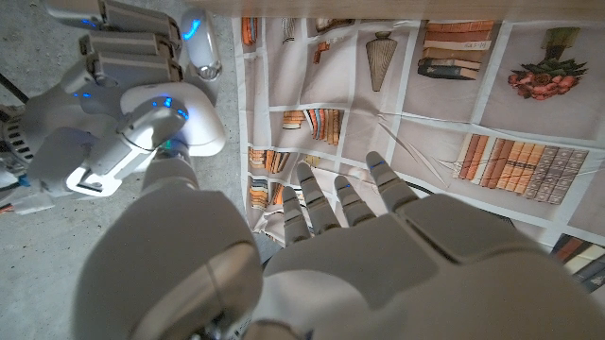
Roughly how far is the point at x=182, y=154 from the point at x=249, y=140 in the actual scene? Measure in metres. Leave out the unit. 0.895
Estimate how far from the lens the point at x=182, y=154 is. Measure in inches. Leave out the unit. 4.5
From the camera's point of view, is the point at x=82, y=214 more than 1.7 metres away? no
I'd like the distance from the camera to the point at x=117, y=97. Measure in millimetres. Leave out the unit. 132
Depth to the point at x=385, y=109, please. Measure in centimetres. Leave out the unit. 59.2
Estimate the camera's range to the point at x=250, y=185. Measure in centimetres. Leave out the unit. 105.8
